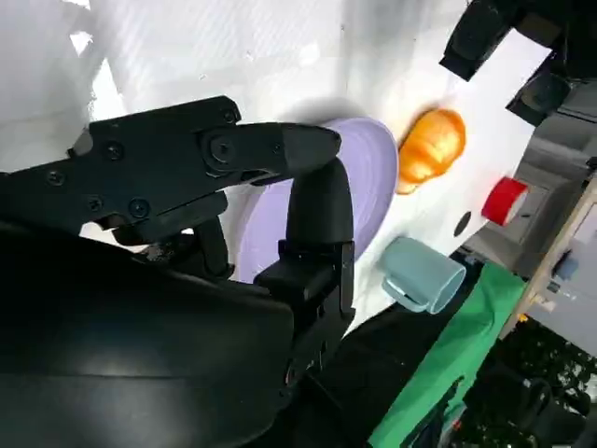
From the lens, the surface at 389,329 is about 98 centimetres away.
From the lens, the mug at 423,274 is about 48 centimetres away.
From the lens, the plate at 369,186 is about 38 centimetres away.
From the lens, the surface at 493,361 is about 212 centimetres away.
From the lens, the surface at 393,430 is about 83 centimetres away.
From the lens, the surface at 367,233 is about 40 centimetres away.
